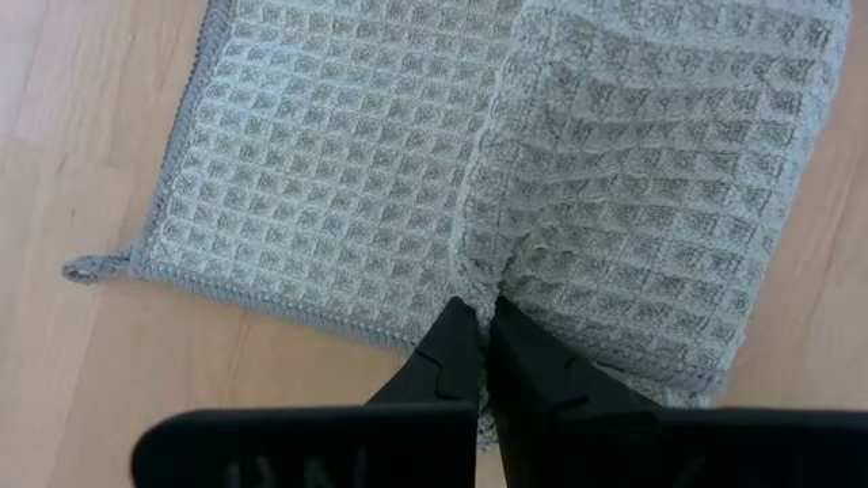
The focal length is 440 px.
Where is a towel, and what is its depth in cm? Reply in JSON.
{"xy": [543, 178], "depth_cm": 10.7}
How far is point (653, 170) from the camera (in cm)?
10.8
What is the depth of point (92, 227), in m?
0.136
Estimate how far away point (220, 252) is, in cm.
12.9
